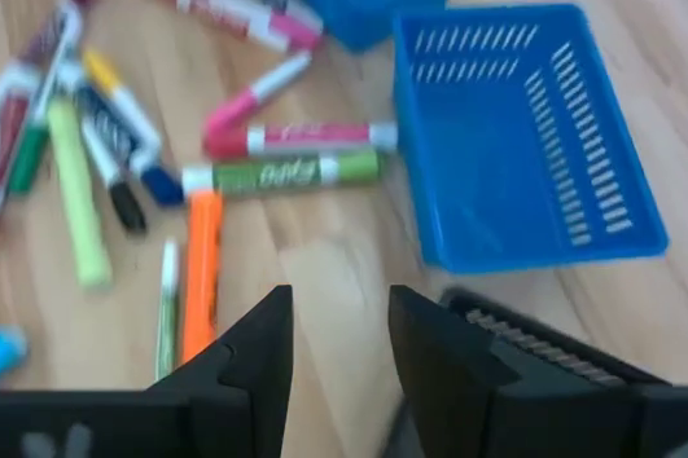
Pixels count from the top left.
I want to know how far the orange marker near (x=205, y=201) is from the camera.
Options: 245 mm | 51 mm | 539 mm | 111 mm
245 mm
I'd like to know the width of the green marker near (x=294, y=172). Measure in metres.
0.019 m
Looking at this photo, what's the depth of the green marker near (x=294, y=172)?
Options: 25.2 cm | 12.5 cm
25.2 cm
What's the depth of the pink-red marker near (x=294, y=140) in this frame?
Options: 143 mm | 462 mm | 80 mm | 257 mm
257 mm
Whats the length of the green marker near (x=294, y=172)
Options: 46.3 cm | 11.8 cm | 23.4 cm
11.8 cm
